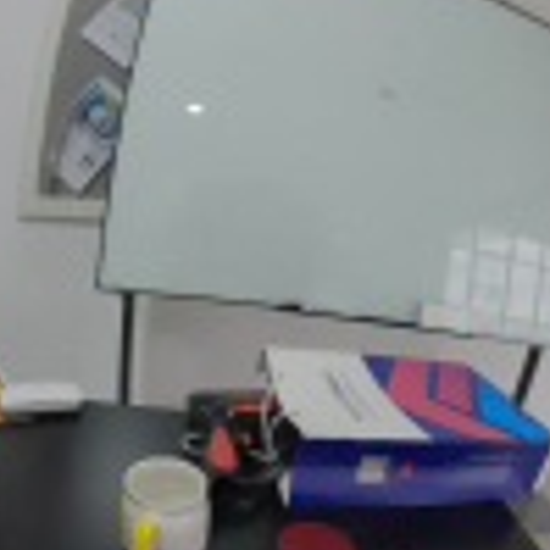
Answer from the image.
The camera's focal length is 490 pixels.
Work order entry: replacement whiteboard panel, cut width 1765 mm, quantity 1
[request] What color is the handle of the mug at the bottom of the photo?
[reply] The mug's handle is yellow.
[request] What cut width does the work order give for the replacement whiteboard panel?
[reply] The work order gives a cut width of 1765 mm.
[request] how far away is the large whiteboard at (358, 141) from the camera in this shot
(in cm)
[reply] 101.6 cm
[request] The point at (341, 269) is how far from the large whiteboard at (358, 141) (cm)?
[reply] 28.2 cm
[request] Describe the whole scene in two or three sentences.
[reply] A dark table holds a pale mug with yellow on it, a cluster of black and red items, and a large box in blue, white and pink. Behind the table stands a big, mostly blank whiteboard with a reflection at its lower right. A grey pinboard with papers on it hangs on the pale wall at the upper left.
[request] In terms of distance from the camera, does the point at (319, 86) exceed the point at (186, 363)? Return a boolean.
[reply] false
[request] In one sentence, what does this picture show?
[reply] The picture shows a slightly blurry view of a dark table with a mug, a colorful box and other items in front of a whiteboard.
